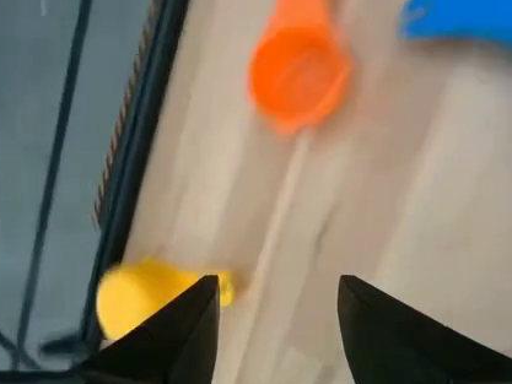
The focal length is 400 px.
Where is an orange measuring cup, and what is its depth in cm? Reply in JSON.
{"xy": [301, 63], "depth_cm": 30.5}
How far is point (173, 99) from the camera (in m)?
0.379
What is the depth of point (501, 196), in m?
0.257
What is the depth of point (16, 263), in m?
1.915
